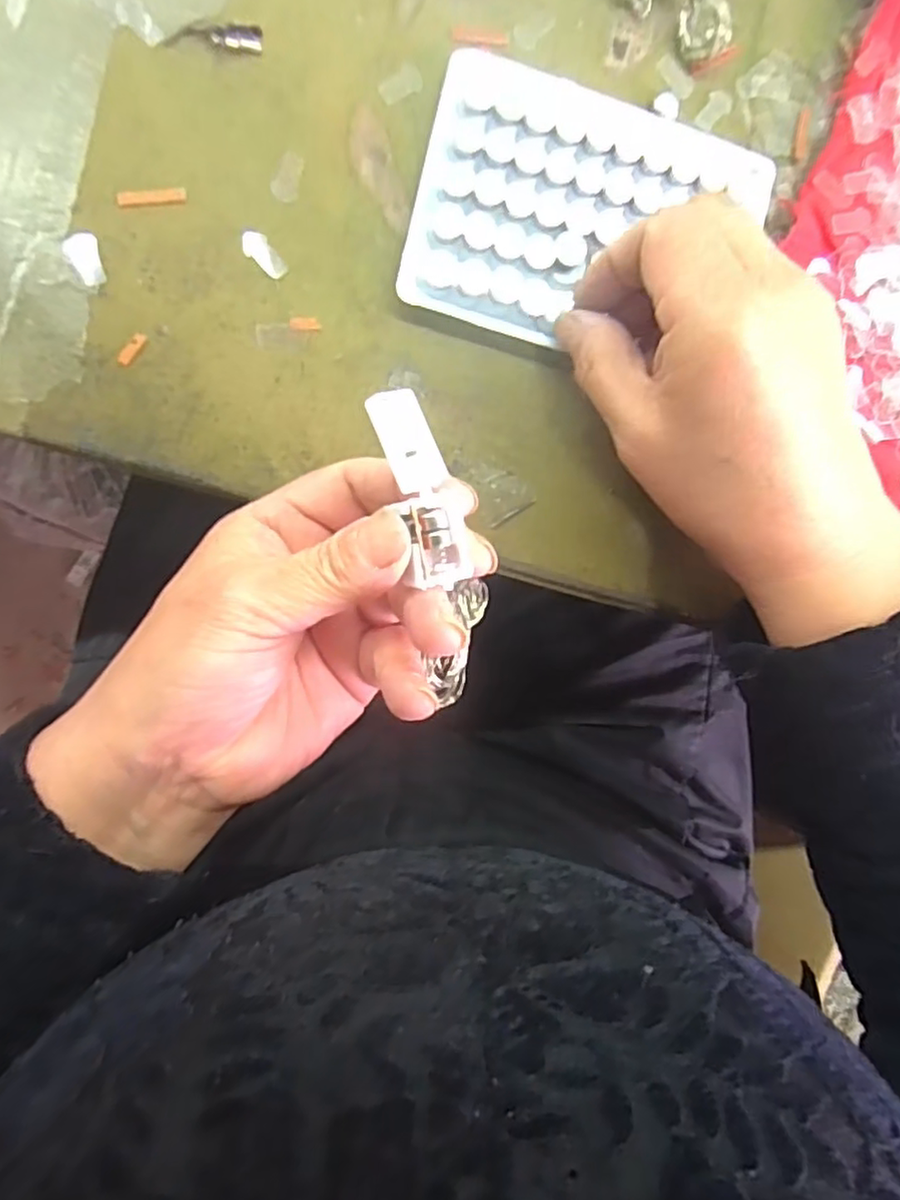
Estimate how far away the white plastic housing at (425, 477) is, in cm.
18.8
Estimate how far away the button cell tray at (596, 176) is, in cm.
24.2
